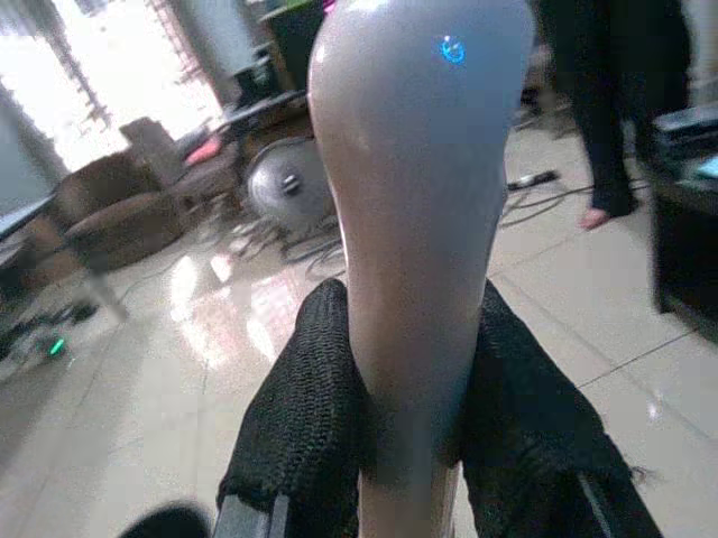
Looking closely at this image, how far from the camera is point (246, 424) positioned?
0.073 m

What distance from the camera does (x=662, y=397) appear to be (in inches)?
35.64

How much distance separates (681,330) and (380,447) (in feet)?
3.882

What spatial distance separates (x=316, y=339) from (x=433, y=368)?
0.059ft

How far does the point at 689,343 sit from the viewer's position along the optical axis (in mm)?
982

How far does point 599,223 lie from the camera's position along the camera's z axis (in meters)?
1.458

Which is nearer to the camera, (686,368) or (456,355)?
(456,355)

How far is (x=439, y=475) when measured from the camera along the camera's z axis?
84mm

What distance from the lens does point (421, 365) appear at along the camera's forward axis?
6.5 cm

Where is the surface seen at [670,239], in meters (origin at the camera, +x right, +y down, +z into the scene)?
(0.647, -0.068, 0.968)

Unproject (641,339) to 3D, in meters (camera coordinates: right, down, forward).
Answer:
(0.624, 0.153, 1.034)

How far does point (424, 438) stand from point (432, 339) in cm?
2.0

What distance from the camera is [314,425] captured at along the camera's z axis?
0.055m

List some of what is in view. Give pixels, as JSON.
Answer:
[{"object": "smooth grey-white broom handle", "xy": [415, 202]}, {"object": "brown armchair", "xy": [113, 206]}]

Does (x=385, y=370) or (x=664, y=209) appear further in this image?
(x=664, y=209)

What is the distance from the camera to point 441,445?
0.077m

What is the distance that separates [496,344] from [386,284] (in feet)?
0.086
